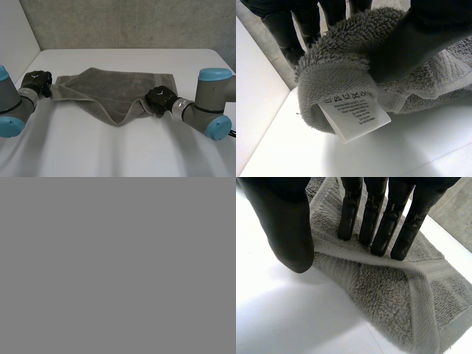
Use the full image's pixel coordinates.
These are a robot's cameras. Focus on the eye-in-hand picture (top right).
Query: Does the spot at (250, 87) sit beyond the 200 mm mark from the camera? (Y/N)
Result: Y
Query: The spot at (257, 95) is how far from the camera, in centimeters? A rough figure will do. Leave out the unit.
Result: 41
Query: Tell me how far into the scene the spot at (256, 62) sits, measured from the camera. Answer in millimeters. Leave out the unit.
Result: 477
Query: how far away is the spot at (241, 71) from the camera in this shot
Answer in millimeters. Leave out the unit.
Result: 396
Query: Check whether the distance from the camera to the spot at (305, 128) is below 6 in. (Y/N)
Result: N
